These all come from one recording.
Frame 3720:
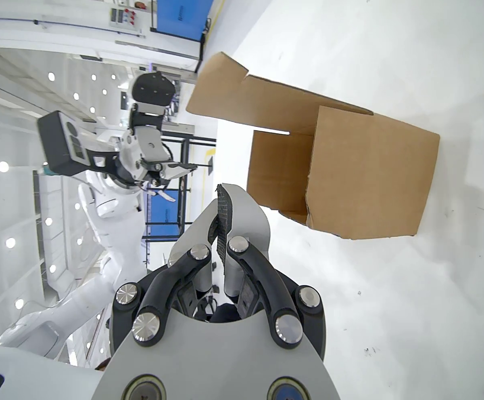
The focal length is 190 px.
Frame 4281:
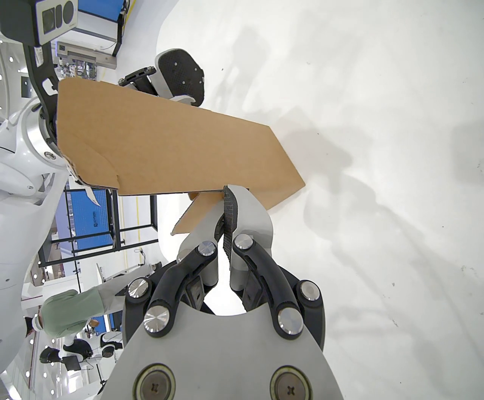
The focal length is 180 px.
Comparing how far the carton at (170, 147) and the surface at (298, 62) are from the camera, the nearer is the carton at (170, 147).
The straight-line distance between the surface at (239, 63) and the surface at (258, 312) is 1 foot.
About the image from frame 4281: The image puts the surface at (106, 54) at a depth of 12 feet.
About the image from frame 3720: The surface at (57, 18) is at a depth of 8 feet.
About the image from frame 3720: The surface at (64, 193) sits 14 feet from the camera.
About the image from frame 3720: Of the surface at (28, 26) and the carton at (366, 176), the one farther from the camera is the surface at (28, 26).
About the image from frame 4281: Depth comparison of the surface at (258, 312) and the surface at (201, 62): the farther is the surface at (201, 62).
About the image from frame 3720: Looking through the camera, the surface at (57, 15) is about 8 feet away.
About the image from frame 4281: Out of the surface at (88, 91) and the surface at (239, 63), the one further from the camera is the surface at (239, 63).
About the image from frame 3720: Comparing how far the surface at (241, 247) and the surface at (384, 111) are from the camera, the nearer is the surface at (241, 247).
